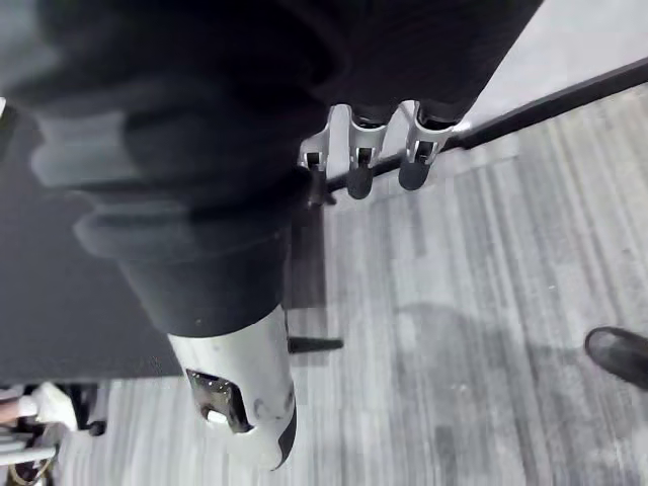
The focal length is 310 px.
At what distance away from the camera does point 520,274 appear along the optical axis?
581mm

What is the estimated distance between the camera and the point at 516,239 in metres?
0.599

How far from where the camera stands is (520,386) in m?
0.533

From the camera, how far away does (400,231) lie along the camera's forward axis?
0.730m

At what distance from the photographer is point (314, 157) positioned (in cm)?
15.9

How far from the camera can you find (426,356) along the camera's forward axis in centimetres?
62.7

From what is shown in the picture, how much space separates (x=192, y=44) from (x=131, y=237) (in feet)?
0.106

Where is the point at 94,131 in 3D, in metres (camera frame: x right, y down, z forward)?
(-0.032, -0.018, 0.044)

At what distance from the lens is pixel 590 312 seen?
0.511 metres

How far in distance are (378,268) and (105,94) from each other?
716 mm

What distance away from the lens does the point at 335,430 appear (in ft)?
2.260

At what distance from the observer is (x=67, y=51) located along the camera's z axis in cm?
3.6

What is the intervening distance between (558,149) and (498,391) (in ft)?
1.573

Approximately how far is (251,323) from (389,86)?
0.061m

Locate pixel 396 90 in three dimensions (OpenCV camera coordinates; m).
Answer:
(0.018, -0.038, 0.070)

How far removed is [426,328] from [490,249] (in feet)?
0.676

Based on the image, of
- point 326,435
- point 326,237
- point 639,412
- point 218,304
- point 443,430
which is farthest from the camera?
point 326,237

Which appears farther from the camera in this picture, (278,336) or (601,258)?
(601,258)

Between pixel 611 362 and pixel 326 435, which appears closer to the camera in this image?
pixel 611 362

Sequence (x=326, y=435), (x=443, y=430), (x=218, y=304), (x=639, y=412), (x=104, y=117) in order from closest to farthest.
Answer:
(x=104, y=117)
(x=218, y=304)
(x=639, y=412)
(x=443, y=430)
(x=326, y=435)

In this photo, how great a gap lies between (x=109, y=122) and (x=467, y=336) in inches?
26.42

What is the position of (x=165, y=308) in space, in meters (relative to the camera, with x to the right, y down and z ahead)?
(-0.031, 0.011, 0.062)

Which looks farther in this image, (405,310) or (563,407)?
(405,310)
